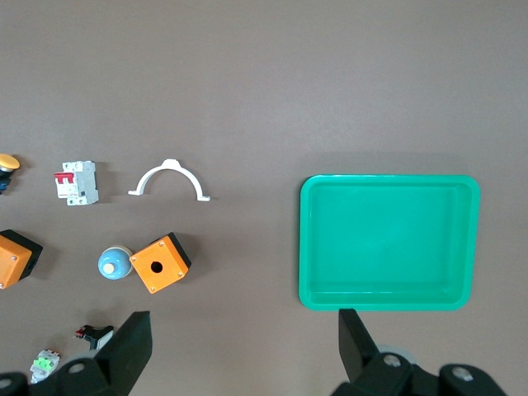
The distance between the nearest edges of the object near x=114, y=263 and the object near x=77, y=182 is 3.6 in.
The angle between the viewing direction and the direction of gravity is 8°.
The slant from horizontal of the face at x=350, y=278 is 0°.
